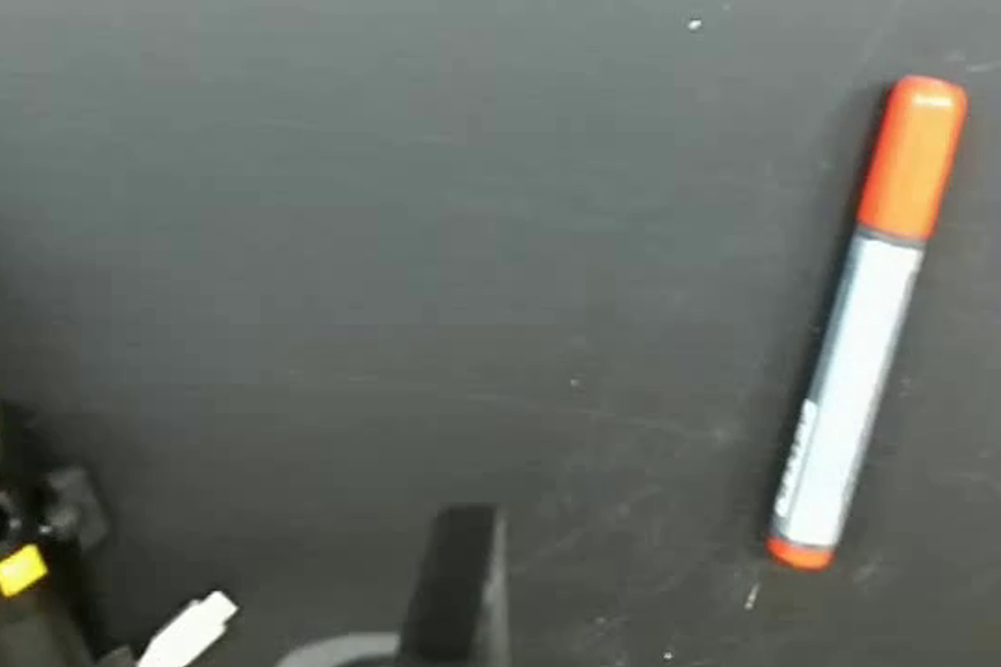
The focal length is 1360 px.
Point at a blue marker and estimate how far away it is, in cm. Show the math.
Position in the image: (862, 336)
Edges: (793, 568), (934, 78)
Size in pixels = √((934 - 793)² + (568 - 78)²) = 510 px
Actual size ≈ 13.2 cm
Distance from the camera = focal length · actual size / size in pixels = 1360 · 13.2 / 510 = 35.2 cm
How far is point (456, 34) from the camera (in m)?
0.325
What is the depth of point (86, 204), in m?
0.334
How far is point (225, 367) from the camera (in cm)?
35.2
